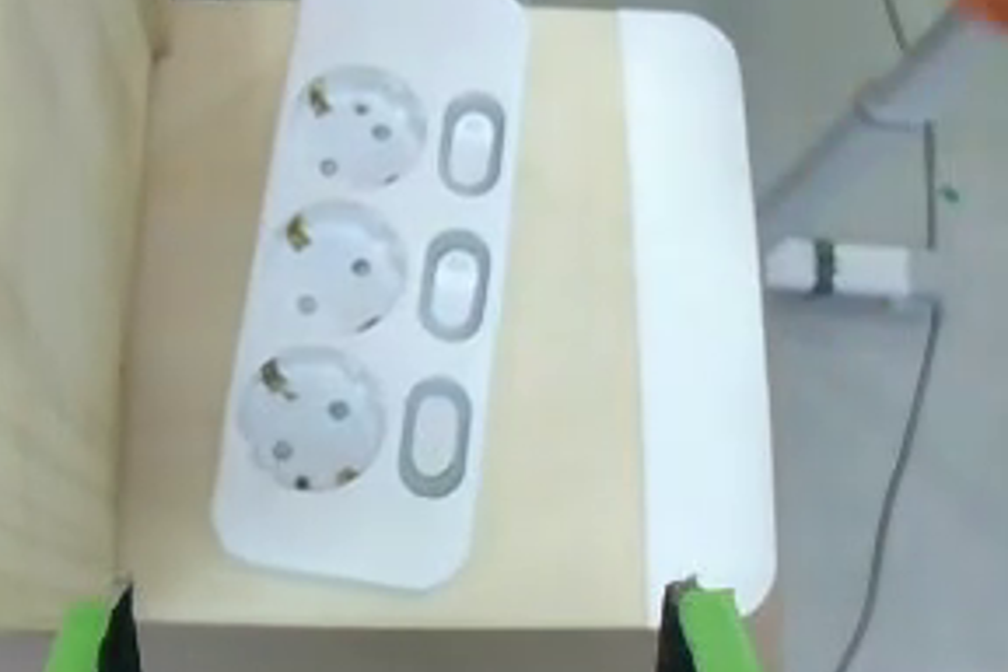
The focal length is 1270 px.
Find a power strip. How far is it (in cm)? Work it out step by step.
Pixel: (365, 327)
Edges: (255, 259), (501, 290)
Size in pixels = √((501 − 255)² + (290 − 259)²) = 248 px
Physical size ≈ 6.8 cm
Distance = focal length × physical size ÷ size in pixels = 1270 × 6.8 ÷ 248 = 34.8 cm
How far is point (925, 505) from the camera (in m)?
1.328
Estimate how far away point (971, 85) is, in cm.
147.3
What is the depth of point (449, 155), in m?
0.354
